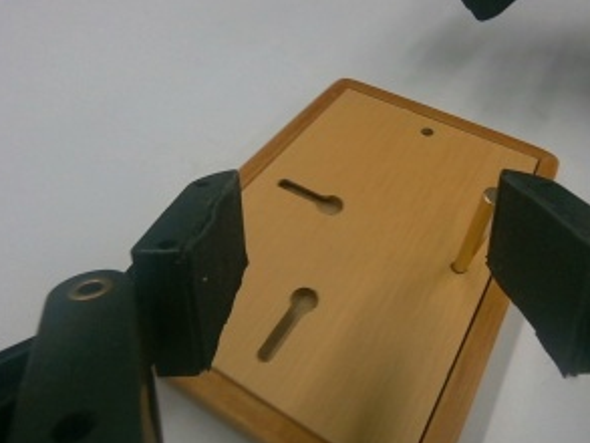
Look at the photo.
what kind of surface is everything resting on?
A plain, pale white-grey surface.
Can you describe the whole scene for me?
A framed wooden board with two keyhole-shaped slots and a small round hole lies at an angle on a pale surface. A thin gold-coloured peg stands up from the board near its right edge. Dark gripper fingers reach in from the left and right sides of the view.
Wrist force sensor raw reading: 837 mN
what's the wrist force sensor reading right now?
The wrist force sensor reads 837 mN.
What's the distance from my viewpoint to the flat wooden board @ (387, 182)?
201 mm
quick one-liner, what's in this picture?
A gripper's dark fingers are seen over a wooden board that has slots cut in it and a gold-coloured peg sticking up.
